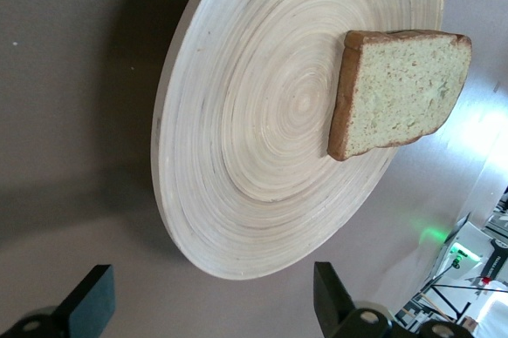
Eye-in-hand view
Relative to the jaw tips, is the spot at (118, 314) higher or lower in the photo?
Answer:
lower
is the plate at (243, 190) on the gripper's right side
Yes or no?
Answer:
yes
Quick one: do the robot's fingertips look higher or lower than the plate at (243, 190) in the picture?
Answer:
lower
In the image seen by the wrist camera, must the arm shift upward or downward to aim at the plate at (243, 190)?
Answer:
up
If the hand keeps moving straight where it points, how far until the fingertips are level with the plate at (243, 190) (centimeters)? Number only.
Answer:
10.0
